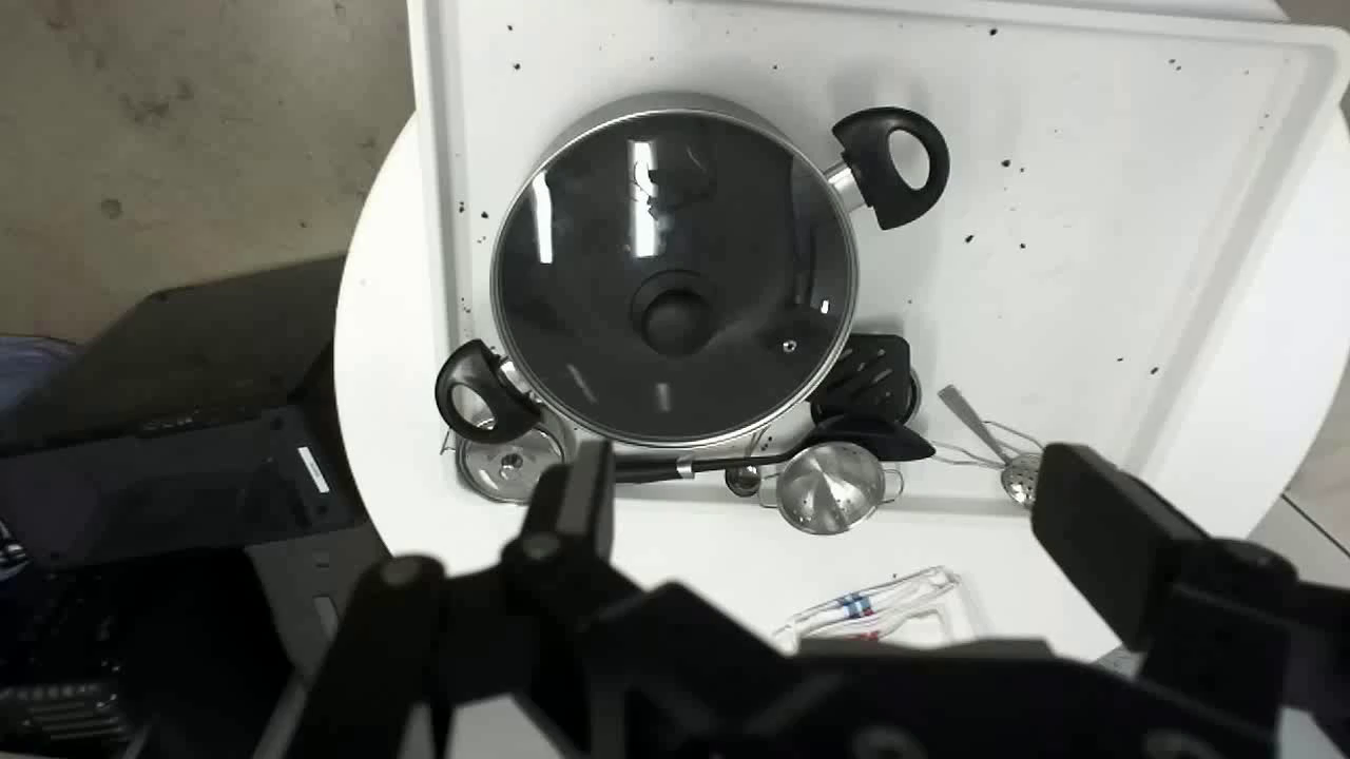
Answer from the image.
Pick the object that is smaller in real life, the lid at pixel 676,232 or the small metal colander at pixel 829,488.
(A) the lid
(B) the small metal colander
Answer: B
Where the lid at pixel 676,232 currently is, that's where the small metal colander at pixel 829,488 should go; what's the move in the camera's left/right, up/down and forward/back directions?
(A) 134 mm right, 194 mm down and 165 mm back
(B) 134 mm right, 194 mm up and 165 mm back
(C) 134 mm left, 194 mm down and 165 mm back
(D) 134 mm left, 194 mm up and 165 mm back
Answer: D
